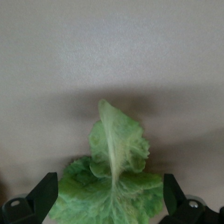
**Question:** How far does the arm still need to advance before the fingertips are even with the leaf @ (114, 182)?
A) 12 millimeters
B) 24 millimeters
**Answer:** A

